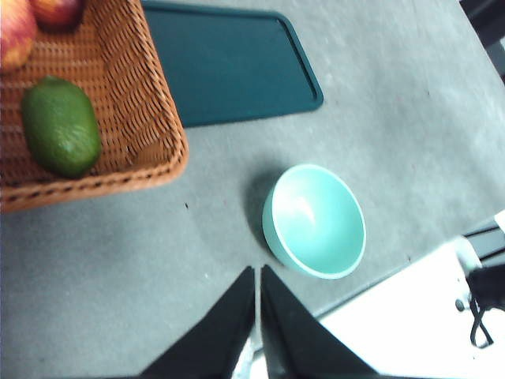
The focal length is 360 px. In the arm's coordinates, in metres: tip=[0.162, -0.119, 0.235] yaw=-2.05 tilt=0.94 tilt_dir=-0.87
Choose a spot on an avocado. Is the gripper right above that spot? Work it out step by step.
Avocado: at (60, 125)
Spot straight below the gripper: (138, 336)
Offset right in the image ≈ -0.089 m
Offset up in the image ≈ 0.134 m
Image right, in the arm's axes = (cos(yaw), sin(yaw)) = (cos(-2.05), sin(-2.05)) = (-0.461, -0.887)
Image up, in the arm's axes = (-sin(yaw), cos(yaw)) = (0.887, -0.461)
Move = offset right × image right + offset up × image up = -0.089 × (-0.461, -0.887) + 0.134 × (0.887, -0.461) = (0.160, 0.017) m
Target = tip + move = (0.162, -0.119) + (0.160, 0.017) = (0.322, -0.102) m
Distance to move = √(0.160² + 0.017²) = 0.161 m
Lined up (within 0.02 m)? 0.161 ≥ 0.02, so no
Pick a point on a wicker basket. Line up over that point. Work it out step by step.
Wicker basket: at (151, 118)
Spot straight below the gripper: (138, 336)
Offset right in the image ≈ -0.025 m (measured in the arm's xy plane; from this camera angle, the point appears right of the landing spot)
Offset up in the image ≈ 0.178 m
Image right, in the arm's axes = (cos(yaw), sin(yaw)) = (cos(-2.05), sin(-2.05)) = (-0.461, -0.887)
Image up, in the arm's axes = (-sin(yaw), cos(yaw)) = (0.887, -0.461)
Move = offset right × image right + offset up × image up = -0.025 × (-0.461, -0.887) + 0.178 × (0.887, -0.461) = (0.169, -0.060) m
Target = tip + move = (0.162, -0.119) + (0.169, -0.060) = (0.331, -0.179) m
Distance to move = √(0.169² + (-0.060)²) = 0.179 m
Lined up before the move (within 0.02 m)? 0.179 ≥ 0.02, so no
